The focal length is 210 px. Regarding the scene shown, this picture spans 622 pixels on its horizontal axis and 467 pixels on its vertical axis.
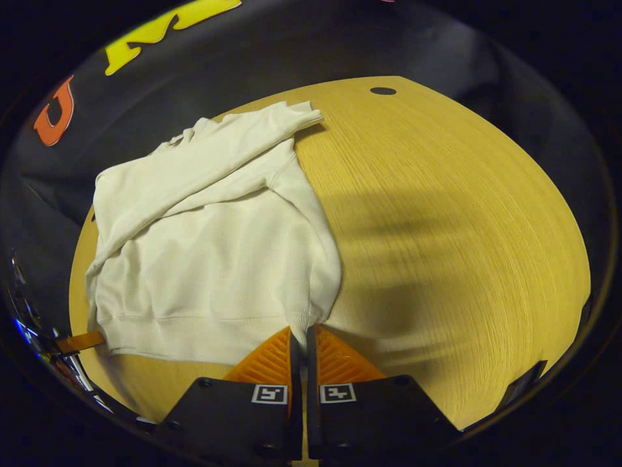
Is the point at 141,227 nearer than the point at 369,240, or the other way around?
the point at 369,240

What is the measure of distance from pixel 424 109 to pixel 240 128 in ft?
1.049

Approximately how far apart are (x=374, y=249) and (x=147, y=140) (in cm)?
65.0

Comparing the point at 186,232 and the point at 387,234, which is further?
the point at 186,232

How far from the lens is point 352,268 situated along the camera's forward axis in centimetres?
15.8

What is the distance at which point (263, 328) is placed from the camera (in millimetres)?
138

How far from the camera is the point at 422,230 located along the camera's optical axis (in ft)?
0.532

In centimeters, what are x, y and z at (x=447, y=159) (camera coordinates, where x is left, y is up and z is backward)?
(-16.7, 10.3, -19.8)

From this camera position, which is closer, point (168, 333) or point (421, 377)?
point (421, 377)

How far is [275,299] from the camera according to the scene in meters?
0.148

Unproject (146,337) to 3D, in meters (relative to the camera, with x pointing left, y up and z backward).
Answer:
(0.170, -0.121, -0.136)

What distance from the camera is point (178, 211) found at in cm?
21.8

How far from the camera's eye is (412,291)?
13.8cm

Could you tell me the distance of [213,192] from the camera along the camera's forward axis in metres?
0.217

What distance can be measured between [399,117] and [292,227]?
0.875 feet

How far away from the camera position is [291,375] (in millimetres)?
79

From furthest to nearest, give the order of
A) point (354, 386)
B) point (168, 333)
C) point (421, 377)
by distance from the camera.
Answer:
point (168, 333), point (421, 377), point (354, 386)

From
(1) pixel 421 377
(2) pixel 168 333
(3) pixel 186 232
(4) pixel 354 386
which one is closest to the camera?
(4) pixel 354 386

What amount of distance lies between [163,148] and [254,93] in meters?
0.267

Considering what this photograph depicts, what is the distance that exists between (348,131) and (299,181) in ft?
0.437

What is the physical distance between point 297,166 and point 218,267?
14.6cm

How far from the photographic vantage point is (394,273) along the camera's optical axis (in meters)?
0.149

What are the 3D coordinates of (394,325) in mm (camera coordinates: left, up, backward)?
(-61, -74, -128)
